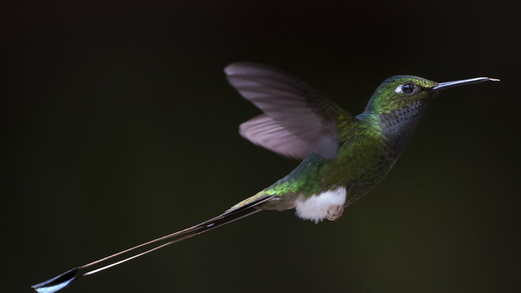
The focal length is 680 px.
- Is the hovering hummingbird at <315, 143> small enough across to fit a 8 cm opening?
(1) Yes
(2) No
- 1
